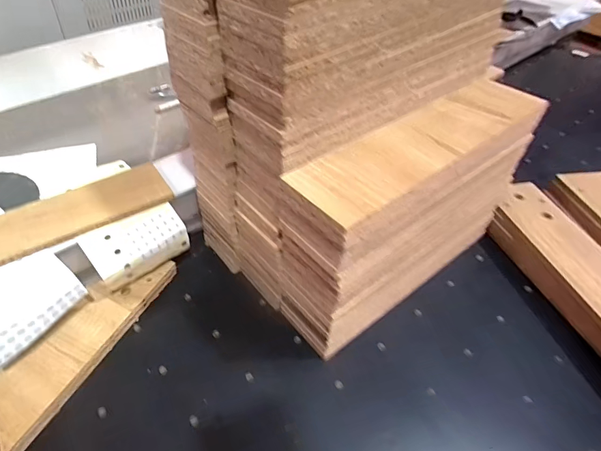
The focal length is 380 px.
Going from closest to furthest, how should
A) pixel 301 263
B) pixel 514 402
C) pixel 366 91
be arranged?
pixel 366 91 → pixel 301 263 → pixel 514 402

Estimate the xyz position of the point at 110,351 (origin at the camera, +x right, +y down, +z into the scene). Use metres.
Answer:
(-0.252, 0.166, 0.476)

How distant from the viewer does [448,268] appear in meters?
0.637

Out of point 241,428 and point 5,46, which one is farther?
point 5,46

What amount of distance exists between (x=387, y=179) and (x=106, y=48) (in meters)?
0.825

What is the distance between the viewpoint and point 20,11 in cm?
145.0

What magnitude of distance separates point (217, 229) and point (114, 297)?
17.7 cm

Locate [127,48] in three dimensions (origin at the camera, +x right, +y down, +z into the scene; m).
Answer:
(-0.422, -0.429, 0.858)

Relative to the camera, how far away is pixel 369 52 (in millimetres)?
375

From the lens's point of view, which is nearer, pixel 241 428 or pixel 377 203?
pixel 377 203

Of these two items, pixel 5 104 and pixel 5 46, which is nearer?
pixel 5 104

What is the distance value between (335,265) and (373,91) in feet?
0.619

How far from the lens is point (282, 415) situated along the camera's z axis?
458 mm

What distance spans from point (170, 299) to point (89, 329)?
117 mm

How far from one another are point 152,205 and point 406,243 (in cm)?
34.1

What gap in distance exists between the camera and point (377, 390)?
49.7cm

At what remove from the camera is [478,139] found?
0.459 m

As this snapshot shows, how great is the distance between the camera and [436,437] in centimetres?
46.1

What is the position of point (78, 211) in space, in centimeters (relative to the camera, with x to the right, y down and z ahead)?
(-31.2, -2.0, 49.2)

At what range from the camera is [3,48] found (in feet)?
4.752

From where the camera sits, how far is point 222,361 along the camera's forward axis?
49.6 centimetres

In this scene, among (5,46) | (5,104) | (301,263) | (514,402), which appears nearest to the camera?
(301,263)

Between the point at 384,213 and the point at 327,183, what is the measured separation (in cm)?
6.0
